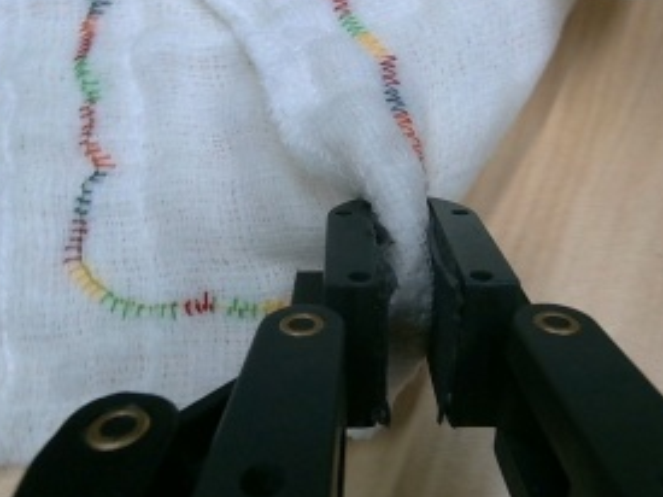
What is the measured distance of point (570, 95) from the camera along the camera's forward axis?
13.5 centimetres

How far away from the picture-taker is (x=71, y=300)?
0.10 metres

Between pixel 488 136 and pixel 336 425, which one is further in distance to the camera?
pixel 488 136

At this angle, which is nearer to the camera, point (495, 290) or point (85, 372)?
point (495, 290)

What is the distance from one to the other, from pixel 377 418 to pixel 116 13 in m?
0.13

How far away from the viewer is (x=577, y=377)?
0.200ft

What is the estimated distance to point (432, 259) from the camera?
3.57 inches

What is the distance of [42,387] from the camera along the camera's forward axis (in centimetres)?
10.0

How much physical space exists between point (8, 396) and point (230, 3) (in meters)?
0.10

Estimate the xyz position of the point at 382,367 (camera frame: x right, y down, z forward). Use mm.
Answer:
(8, 18, 79)

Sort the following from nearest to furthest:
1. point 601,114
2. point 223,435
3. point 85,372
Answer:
point 223,435 < point 85,372 < point 601,114

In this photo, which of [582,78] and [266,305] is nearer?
[266,305]

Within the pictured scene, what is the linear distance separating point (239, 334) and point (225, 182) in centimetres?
3.2

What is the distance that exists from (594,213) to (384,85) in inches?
2.32

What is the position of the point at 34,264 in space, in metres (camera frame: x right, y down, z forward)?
(-0.059, 0.003, 0.108)

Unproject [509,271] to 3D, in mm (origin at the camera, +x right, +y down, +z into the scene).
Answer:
(27, 3, 78)

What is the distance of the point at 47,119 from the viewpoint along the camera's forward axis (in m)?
0.13

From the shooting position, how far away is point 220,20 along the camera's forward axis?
13.6cm

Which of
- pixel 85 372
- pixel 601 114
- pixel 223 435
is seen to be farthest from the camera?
pixel 601 114

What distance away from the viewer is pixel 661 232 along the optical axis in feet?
0.39

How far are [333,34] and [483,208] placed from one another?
53mm

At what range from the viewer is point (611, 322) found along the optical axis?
0.11 m

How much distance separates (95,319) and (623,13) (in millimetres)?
158
